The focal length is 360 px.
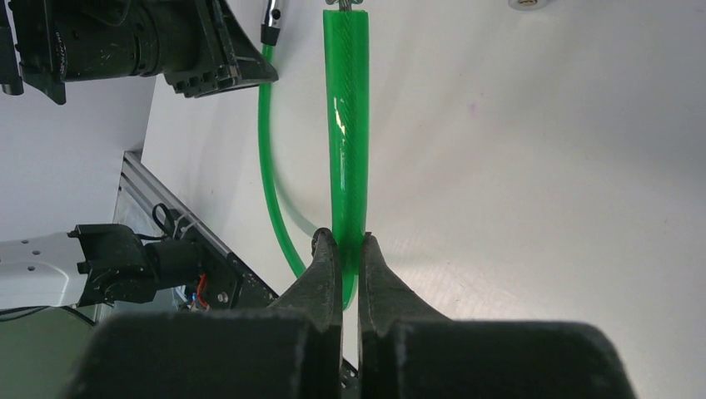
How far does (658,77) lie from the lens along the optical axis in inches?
7.99

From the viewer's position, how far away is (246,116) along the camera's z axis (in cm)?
43.8

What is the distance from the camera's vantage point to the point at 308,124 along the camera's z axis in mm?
374

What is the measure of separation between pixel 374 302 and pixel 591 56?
231 mm

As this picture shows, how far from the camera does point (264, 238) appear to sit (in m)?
0.420

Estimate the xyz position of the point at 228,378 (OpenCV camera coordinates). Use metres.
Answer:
(-0.011, 0.015, 0.031)

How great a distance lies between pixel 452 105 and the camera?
27.8 cm

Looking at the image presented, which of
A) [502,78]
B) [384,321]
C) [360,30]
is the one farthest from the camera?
[502,78]

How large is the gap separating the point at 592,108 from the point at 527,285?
12.3 centimetres

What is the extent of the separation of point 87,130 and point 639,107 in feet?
2.420

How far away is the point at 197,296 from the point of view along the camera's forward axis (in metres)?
0.492

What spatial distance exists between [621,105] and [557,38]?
0.195ft

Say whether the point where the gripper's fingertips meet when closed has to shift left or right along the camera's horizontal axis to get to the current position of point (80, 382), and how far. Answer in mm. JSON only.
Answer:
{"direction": "left", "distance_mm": 22}

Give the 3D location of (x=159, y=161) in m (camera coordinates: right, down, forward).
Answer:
(-0.321, -0.062, 0.582)

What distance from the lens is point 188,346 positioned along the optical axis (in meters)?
0.032

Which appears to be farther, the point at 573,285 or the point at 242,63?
the point at 242,63

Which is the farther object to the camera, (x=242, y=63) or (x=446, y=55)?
(x=242, y=63)

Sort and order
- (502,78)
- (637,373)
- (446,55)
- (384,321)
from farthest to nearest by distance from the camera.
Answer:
(446,55), (502,78), (637,373), (384,321)

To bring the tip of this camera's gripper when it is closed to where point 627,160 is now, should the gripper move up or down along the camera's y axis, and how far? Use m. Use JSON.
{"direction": "up", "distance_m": 0.041}

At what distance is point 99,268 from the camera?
0.369 meters

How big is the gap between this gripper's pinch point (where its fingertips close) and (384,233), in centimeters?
17.2

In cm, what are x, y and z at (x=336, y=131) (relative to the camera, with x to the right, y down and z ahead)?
(-0.6, -2.1, 11.1)

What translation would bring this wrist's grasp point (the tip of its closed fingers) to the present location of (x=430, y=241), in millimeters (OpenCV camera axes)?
(62, 17, 142)

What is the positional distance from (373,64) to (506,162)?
149 millimetres

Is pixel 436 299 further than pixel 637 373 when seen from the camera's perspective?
Yes

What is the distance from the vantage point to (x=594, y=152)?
0.222 meters

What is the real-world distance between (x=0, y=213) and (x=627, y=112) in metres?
0.816
